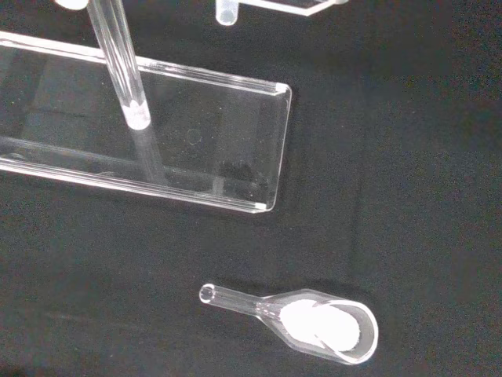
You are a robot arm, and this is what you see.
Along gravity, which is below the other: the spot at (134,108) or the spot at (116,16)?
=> The spot at (134,108).
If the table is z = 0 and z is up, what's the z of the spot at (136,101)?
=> Approximately 3.6 centimetres.
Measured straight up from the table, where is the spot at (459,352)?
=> Approximately 0.0 centimetres.
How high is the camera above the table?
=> Approximately 29.6 centimetres.
